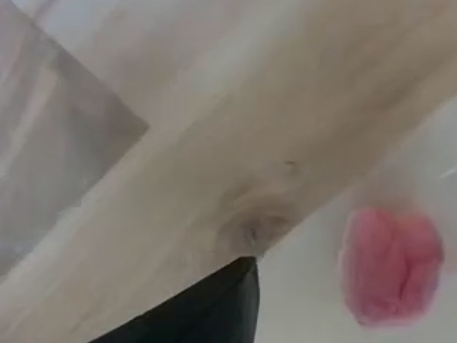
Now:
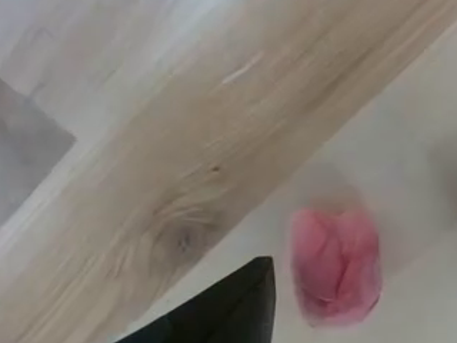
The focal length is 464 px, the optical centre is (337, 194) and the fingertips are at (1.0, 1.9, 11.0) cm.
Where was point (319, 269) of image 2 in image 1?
[383, 269]
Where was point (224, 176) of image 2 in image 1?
[297, 171]
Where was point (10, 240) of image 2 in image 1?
[73, 229]
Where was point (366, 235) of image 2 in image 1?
[430, 236]
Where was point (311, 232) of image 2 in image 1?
[375, 232]
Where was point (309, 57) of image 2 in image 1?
[391, 56]
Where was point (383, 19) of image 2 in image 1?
out of view
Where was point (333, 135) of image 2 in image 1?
[408, 134]
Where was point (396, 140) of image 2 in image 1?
out of view
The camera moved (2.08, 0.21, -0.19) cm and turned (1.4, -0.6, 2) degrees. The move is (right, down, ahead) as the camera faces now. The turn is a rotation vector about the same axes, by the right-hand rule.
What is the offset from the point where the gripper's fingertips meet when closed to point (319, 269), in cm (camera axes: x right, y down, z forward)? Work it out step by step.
Same point in image 1: (383, 269)
Lens distortion: small
With the camera's turn undone = (383, 269) rotated by (-1.4, 0.6, -2) degrees = (391, 279)
Shift in x = 391 - 319 = 72 px
Pixels from centre = 391 - 337 = 54 px
Depth = (focal length * move right - pixels from centre * move ahead) / shift = (464 * 2.08 - 54 * (-0.19)) / 72 = (965.12 - (-10.26)) / 72 = 975.38 / 72 = 13.5 cm
Right of the camera = (x - centre x) * depth / focal length = (319 - 337) * 13.5 / 464 = -0.5 cm
Down from the camera = (y - centre y) * depth / focal length = (269 - 194) * 13.5 / 464 = 2.2 cm
From the fingertips = (right, down, depth) - fingertips = (-0.5, 2.2, 13.5) - (1.0, 1.9, 11.0) = (-1.5, 0.3, 2.5) cm
Is that point where the fingertips would close? no
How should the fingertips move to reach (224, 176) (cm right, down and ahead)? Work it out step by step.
Same point in image 1: (297, 171)
Lens distortion: small
With the camera's turn undone = (297, 171) rotated by (-1.4, 0.6, -2) degrees = (301, 184)
Shift in x = 301 - 224 = 77 px
Pixels from centre = 301 - 337 = -36 px
Depth = (focal length * move right - pixels from centre * move ahead) / shift = (464 * 2.08 - (-36) * (-0.19)) / 77 = (965.12 - 6.84) / 77 = 958.28 / 77 = 12.4 cm
Right of the camera = (x - centre x) * depth / focal length = (224 - 337) * 12.4 / 464 = -3.0 cm
Down from the camera = (y - centre y) * depth / focal length = (176 - 194) * 12.4 / 464 = -0.5 cm
From the fingertips = (right, down, depth) - fingertips = (-3.0, -0.5, 12.4) - (1.0, 1.9, 11.0) = (-4.0, -2.4, 1.4) cm
Is that point where the fingertips would close? no
